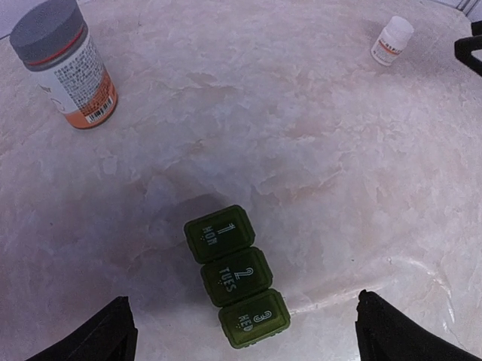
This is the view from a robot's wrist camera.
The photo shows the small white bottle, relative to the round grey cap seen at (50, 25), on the right.
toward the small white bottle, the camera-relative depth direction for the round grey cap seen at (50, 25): farther
